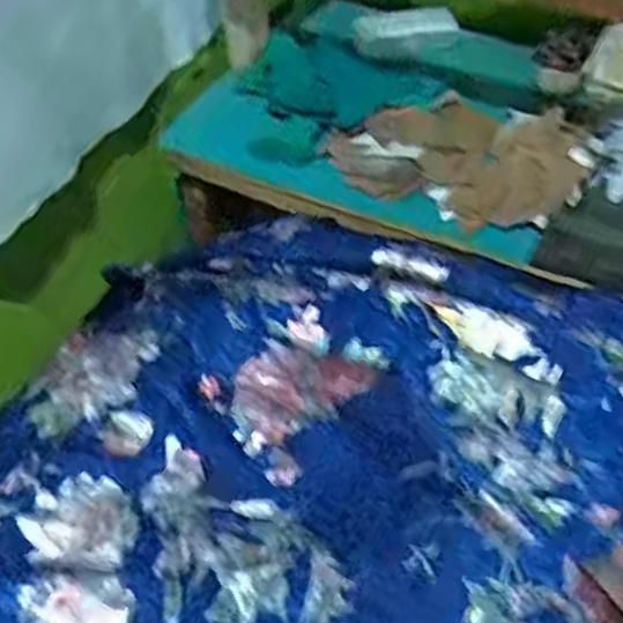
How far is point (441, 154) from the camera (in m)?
1.025
